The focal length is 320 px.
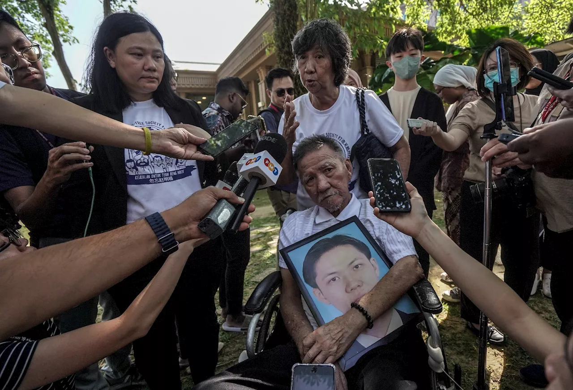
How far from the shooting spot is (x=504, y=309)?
1.17 metres

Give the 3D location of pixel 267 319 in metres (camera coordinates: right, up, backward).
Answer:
(-0.11, -0.72, -1.88)

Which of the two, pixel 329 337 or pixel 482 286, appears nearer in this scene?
pixel 482 286

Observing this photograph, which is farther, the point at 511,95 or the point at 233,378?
the point at 511,95

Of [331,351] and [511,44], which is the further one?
[511,44]

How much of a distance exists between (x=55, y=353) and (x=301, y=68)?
2081mm

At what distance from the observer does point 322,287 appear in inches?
69.8

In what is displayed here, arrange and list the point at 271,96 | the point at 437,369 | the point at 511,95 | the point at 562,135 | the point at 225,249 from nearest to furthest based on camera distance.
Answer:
the point at 562,135 → the point at 437,369 → the point at 511,95 → the point at 225,249 → the point at 271,96

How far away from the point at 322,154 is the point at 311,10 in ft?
18.1

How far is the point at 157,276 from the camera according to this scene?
134 centimetres

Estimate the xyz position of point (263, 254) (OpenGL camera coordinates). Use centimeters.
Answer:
(-36, -94, -511)

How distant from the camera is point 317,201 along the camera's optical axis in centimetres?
207

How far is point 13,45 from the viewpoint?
195cm

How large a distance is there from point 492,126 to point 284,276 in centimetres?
145

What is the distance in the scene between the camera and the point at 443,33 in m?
12.4

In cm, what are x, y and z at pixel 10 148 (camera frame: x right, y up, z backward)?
(-143, 24, -167)

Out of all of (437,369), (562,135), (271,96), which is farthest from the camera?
(271,96)

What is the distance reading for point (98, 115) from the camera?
52.0 inches

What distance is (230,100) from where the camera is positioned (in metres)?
3.50

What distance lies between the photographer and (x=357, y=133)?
2293 mm

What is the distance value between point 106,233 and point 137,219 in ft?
2.69

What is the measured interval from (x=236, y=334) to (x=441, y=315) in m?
1.91

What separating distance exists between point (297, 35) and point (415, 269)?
1.74 meters
